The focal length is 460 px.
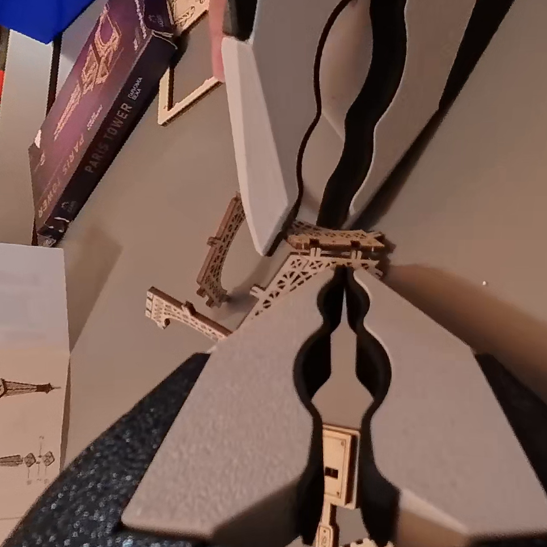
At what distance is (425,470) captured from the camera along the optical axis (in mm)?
66

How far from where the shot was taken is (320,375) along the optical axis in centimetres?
10.7

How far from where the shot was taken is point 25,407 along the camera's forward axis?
1.019 feet

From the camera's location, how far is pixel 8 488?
0.298m

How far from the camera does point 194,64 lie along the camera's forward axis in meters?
0.282

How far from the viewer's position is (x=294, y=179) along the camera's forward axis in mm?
139

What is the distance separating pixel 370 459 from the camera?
0.228 feet

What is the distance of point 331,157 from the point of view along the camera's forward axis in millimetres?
184

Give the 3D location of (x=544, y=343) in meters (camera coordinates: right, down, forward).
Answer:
(0.072, 0.019, 0.110)

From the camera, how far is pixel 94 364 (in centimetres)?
30.2

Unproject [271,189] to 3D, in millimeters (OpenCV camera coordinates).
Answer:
(1, -24, 141)
